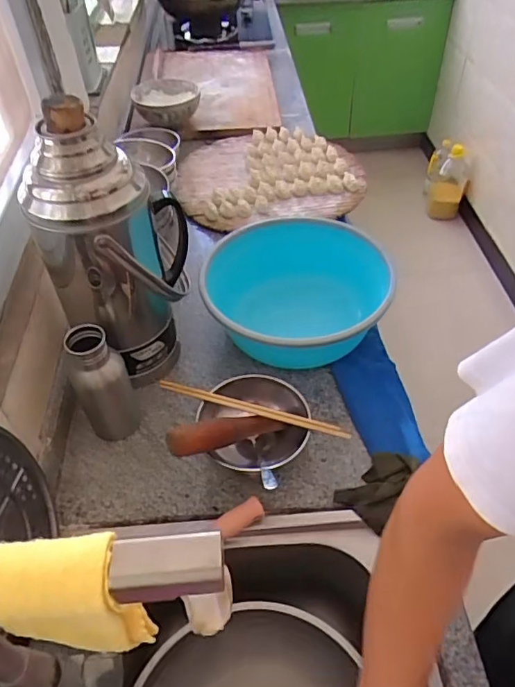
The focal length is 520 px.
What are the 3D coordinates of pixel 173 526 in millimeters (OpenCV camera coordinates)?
(-104, 226, 637)

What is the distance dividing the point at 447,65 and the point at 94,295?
2.213 meters

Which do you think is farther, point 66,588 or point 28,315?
point 28,315

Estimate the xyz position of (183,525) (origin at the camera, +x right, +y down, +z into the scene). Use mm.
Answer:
(-92, 226, 640)

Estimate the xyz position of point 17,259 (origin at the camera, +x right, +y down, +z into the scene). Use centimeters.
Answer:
(-33.4, -11.7, 71.8)

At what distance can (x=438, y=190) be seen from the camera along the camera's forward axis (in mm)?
2399

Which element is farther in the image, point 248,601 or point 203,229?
point 203,229

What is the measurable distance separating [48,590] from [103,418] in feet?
1.418

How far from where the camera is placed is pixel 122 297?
0.727 metres

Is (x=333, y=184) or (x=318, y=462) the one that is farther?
(x=333, y=184)

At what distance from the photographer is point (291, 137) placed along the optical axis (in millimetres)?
1289

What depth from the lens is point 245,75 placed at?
1706 mm

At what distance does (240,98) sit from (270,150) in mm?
447

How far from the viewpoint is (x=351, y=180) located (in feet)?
3.652

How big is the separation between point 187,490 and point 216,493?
40mm

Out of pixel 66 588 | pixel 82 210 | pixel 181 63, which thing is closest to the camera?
pixel 66 588

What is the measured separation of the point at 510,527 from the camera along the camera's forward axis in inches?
13.13

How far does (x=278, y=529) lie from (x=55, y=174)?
49.2 centimetres

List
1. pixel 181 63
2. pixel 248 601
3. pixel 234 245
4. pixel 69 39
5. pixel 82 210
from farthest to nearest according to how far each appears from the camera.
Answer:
pixel 181 63 > pixel 69 39 > pixel 234 245 > pixel 248 601 > pixel 82 210

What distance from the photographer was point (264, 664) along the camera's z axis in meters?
0.652

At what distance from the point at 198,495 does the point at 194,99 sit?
1.128 metres

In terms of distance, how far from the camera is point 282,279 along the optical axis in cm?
85.5

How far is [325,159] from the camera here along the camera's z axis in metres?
1.207
